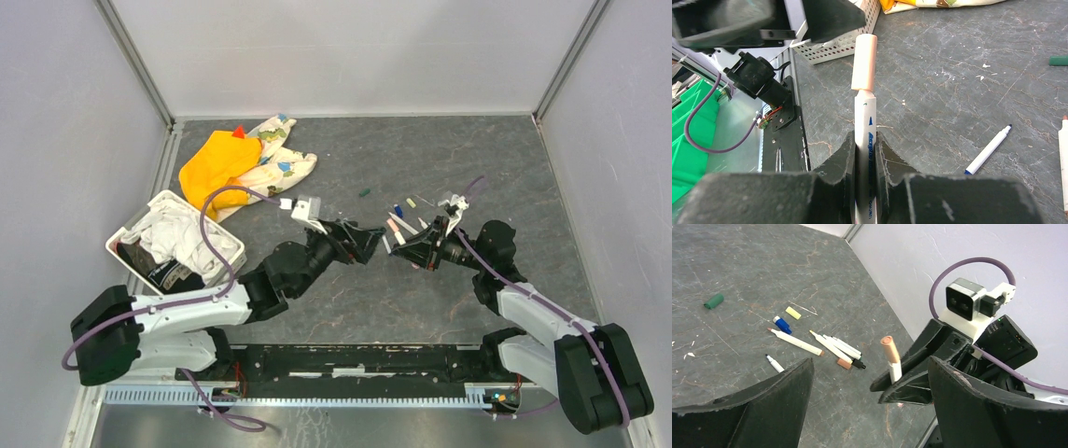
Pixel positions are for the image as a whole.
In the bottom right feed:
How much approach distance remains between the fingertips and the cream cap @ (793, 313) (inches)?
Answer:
8.6 in
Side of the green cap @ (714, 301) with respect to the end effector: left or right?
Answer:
left
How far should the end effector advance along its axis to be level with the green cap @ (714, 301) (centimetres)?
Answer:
16.4 cm
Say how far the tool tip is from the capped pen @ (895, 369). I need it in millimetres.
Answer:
75 mm
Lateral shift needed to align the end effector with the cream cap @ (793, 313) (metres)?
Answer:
left by 0.158 m
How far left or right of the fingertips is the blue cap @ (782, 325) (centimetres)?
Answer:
left by 16.5 cm
